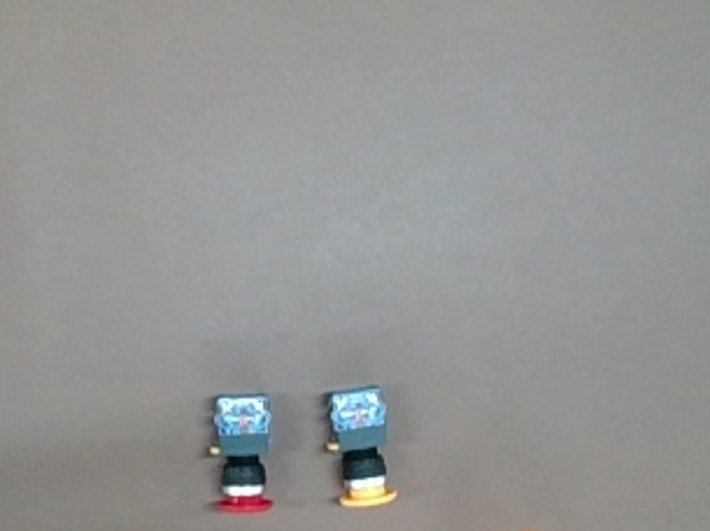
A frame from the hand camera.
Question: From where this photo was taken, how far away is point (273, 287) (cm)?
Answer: 60.8 centimeters.

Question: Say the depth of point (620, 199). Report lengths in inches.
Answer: 25.5 inches.

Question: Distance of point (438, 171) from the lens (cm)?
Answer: 62.8 centimeters.

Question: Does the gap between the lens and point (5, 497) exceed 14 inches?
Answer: Yes.

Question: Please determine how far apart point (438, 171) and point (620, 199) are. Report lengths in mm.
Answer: 129 millimeters.

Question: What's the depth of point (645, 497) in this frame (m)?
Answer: 0.642 meters.

